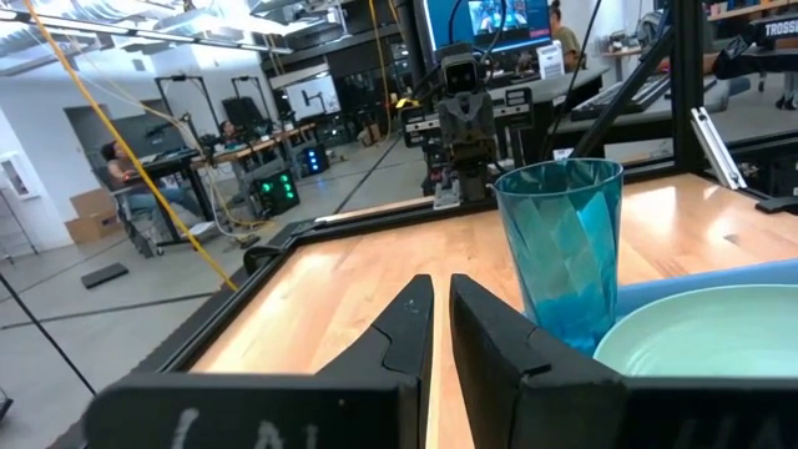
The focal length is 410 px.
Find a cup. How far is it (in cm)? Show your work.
Position in the image: (557, 195)
Edges: (513, 253), (617, 257)
Apparent size = sqrt((617 - 513)^2 + (257 - 253)^2) = 104 px
True size ≈ 7.3 cm
Distance from the camera = focal length * true size / apparent size = 410 * 7.3 / 104 = 28.8 cm
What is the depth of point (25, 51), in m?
5.249
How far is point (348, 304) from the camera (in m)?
0.537
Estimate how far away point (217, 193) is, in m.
4.788
